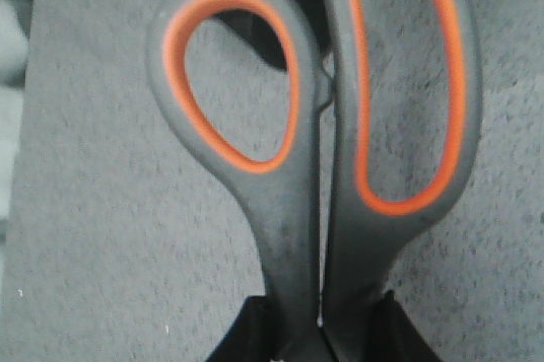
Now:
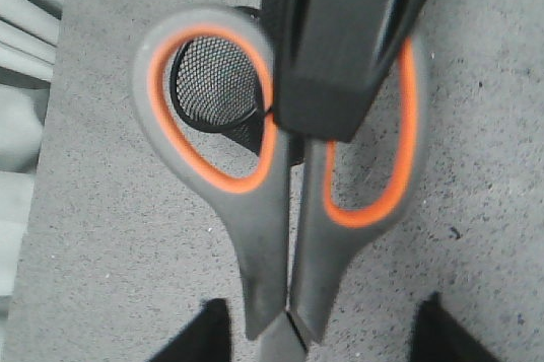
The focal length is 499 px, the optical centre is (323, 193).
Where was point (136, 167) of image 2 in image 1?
[132, 76]
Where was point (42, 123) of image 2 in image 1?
[26, 35]
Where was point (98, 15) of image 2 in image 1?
out of view
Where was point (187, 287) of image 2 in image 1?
[192, 198]
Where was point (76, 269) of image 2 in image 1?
[74, 183]
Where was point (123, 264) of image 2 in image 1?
[123, 177]
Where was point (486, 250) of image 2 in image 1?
[509, 150]
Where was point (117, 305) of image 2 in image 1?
[119, 219]
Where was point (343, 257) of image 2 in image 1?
moved
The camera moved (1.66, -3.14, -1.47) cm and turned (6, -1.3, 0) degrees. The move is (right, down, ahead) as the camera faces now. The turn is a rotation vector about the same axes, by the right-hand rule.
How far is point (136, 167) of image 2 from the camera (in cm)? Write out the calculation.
Match in image 1: (132, 76)
Lens distortion: small
Corrected for the turn = (132, 76) rotated by (-6, 1.3, 0) degrees = (148, 131)
Shift in y = 131 - 167 = -36 px
Pixels from centre = 131 - 193 = -62 px
Depth = (focal length * move down - pixels from centre * move ahead) / shift = (499 * (-3.14) - (-62) * (-1.47)) / (-36) = (-1566.86 - 91.14) / (-36) = -1658 / (-36) = 46.1 cm
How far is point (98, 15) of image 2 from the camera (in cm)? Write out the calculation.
Match in image 1: out of view, so can't triangulate
Depth ≈ 53.4 cm
